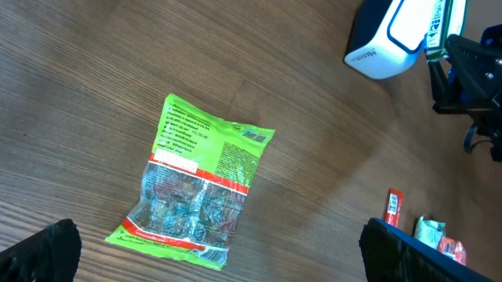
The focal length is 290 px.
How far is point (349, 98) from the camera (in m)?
0.436
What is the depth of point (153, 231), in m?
0.276
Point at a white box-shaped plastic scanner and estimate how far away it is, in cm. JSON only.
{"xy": [393, 14], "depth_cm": 36.9}
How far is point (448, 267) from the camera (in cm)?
6.3
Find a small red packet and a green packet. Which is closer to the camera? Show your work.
Small red packet: at (450, 247), depth ≈ 47.0 cm
Green packet: at (178, 226), depth ≈ 28.9 cm
Comparison: 28.9 < 47.0
Closer to the camera: green packet
